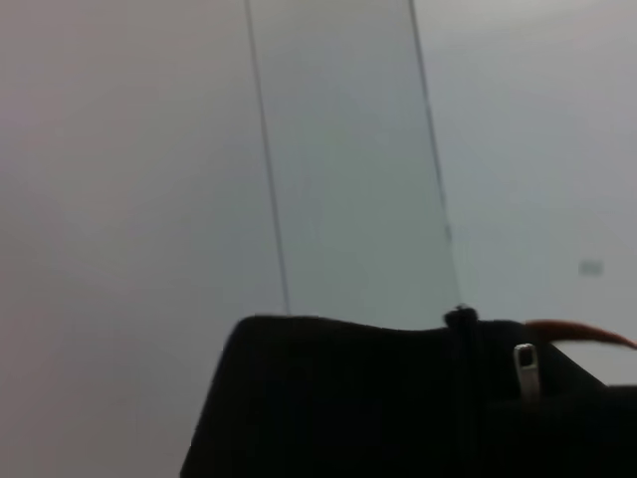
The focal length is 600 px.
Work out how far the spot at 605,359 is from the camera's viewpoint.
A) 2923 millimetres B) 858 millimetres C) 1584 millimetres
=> B)
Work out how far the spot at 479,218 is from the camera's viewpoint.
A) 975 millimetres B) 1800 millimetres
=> A)
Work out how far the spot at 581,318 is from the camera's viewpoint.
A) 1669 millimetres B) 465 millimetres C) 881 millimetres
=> C)
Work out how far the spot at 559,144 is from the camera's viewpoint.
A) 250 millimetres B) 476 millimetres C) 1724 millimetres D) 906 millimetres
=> D)
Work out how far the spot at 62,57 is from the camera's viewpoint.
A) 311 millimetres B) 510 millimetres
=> B)
